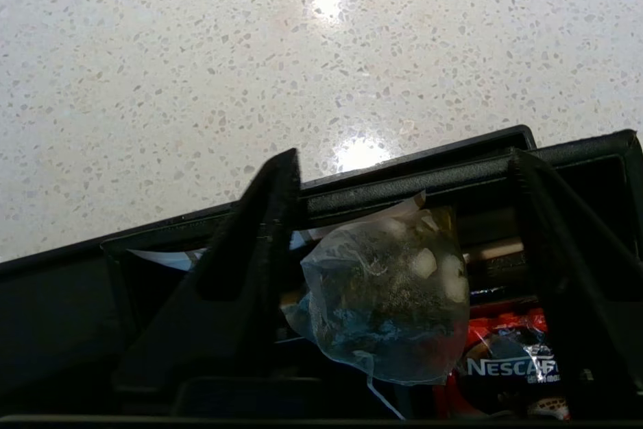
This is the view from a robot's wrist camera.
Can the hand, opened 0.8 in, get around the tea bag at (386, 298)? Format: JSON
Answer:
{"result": false}
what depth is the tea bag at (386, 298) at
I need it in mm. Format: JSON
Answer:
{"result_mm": 114}
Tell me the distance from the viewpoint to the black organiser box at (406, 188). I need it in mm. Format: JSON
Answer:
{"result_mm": 128}
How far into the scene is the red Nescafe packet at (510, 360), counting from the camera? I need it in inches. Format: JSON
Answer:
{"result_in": 6.1}
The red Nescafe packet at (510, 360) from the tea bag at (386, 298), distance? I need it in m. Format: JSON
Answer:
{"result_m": 0.070}
